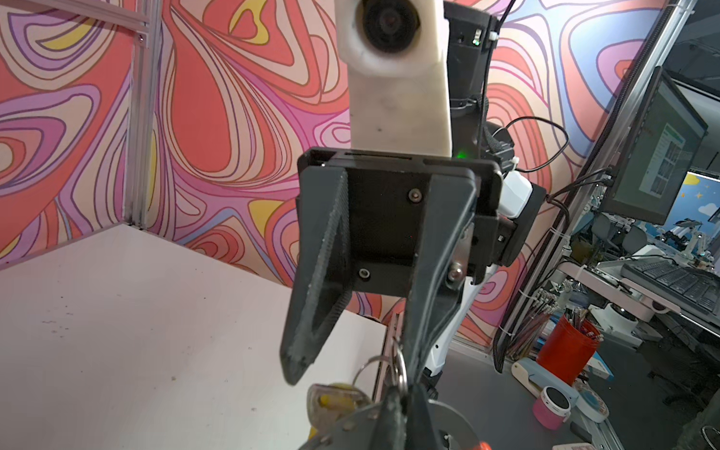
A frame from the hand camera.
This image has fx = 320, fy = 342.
Pixel [566, 70] sits 61.5 cm from the camera.
Between pixel [629, 173] and pixel [545, 418], the nearer to the camera turns out to be pixel [629, 173].
Looking through the camera, pixel [127, 249] is about 80.9 cm away.
The z-distance from the camera to pixel [393, 401] is 8.4 cm.
The estimated depth of pixel [132, 37] from the camera is 77.9 cm.
